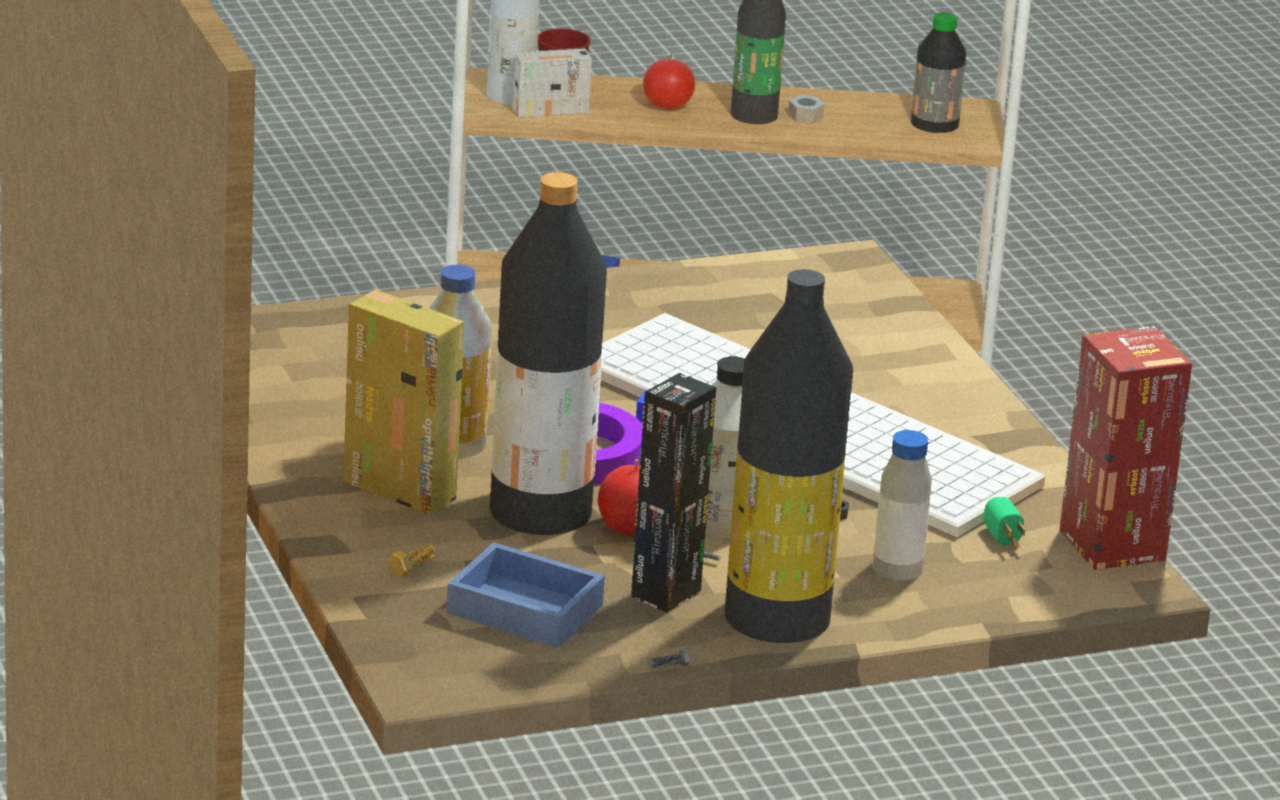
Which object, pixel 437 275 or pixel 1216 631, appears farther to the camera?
pixel 437 275

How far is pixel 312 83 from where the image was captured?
6.751 m

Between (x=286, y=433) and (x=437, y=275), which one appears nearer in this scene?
(x=286, y=433)

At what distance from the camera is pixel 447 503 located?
3710 millimetres

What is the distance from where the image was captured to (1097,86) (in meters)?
6.924

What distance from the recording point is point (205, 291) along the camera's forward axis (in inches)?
126.43

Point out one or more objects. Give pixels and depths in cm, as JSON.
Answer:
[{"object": "charger", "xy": [1003, 521], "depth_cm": 369.3}, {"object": "tray", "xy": [525, 594], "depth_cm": 357.9}]

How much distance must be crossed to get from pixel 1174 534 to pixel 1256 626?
0.785 ft

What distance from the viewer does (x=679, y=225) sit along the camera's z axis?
637.3cm

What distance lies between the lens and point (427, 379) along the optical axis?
3.637 m

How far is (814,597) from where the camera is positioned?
3.529m

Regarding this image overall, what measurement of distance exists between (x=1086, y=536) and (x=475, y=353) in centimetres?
54.7

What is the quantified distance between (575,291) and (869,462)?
0.363 m

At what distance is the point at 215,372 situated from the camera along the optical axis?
3.210 m

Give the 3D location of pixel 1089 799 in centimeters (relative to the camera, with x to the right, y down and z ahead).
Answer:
(52.4, 46.6, 505.5)

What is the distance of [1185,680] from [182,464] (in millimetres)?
2233

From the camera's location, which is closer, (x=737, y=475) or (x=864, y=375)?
(x=737, y=475)

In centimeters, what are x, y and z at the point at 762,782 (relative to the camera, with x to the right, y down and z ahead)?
(14.3, 44.5, 504.6)
